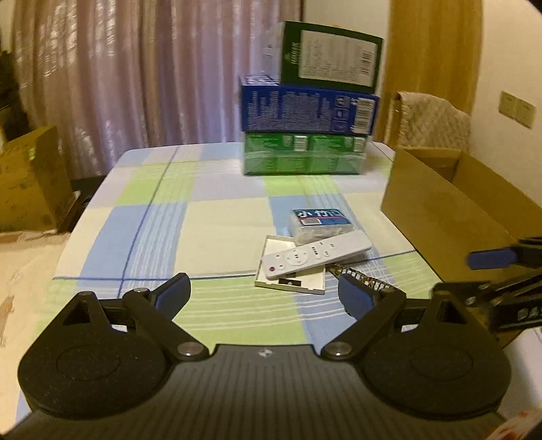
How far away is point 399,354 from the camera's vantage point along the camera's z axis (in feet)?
0.17

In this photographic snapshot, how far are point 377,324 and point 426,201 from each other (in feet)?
1.07

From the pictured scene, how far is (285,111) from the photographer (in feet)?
1.45

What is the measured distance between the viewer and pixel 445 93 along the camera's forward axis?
0.66 m

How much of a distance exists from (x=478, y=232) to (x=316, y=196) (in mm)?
297

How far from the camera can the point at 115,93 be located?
1146 millimetres

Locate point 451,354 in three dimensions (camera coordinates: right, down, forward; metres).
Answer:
(0.050, 0.038, 0.046)

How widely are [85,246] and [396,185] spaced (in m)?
0.52

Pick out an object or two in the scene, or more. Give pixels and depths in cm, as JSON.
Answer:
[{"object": "remote", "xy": [316, 254], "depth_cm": 31.3}, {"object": "curtain", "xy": [135, 78], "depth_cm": 111.6}, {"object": "bench", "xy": [210, 216], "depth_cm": 40.4}]

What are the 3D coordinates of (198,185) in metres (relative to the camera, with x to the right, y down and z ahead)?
(-0.130, -0.058, 0.481)

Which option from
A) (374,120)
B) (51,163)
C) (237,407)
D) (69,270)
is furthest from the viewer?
(51,163)

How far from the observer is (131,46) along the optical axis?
3.315 feet

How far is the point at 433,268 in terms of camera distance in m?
0.32

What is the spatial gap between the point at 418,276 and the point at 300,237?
18.5 centimetres

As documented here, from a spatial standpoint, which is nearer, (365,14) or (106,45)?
(365,14)

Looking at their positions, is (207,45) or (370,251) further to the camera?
(207,45)

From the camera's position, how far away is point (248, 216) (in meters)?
0.41

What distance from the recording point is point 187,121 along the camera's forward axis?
134.2 cm
